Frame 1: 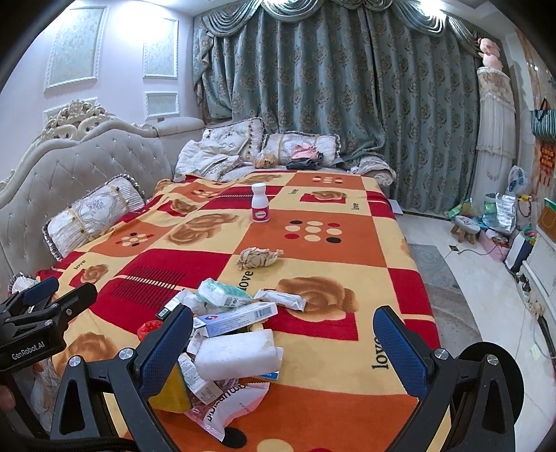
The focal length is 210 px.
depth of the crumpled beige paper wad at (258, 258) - 41.1 centimetres
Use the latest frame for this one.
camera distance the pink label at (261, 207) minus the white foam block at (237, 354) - 39.2 centimetres
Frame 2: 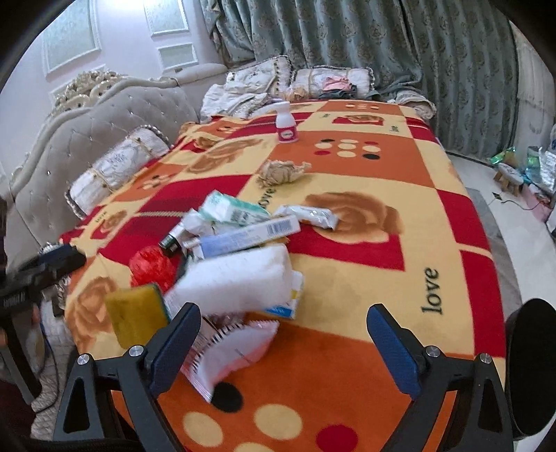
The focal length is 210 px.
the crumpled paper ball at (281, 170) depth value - 32.9 centimetres
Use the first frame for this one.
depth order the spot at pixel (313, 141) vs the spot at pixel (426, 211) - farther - The spot at pixel (426, 211)
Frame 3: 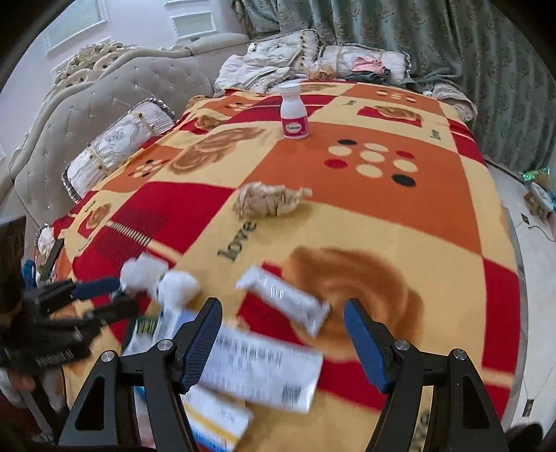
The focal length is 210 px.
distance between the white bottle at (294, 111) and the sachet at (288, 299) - 32.4 centimetres
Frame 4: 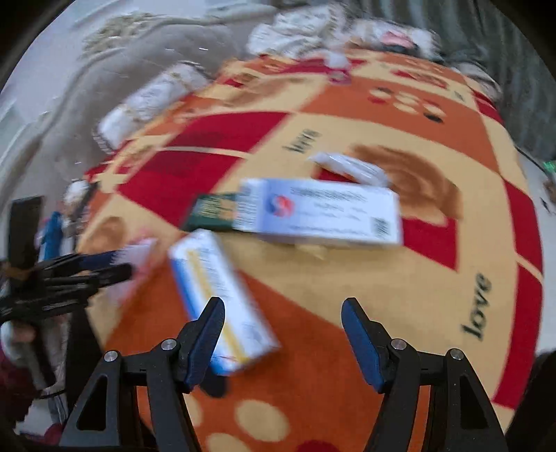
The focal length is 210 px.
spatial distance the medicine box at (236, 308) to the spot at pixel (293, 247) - 6.9 centimetres
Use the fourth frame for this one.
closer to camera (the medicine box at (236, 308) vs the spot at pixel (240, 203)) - The medicine box at (236, 308)
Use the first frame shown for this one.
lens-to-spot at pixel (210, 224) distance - 59.9 centimetres
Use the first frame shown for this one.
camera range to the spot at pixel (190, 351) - 23.8 centimetres
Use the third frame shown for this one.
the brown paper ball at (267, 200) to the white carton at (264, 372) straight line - 16.7 centimetres
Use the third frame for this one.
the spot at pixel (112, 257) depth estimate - 26.4 centimetres
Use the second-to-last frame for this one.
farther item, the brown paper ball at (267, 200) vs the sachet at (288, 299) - The brown paper ball
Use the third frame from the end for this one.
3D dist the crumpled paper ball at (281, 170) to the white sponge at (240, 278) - 23.8 centimetres
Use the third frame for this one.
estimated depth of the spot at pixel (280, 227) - 23.6 centimetres
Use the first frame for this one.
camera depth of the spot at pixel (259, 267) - 42.9 centimetres
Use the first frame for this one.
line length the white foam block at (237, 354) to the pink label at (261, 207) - 44.7 centimetres
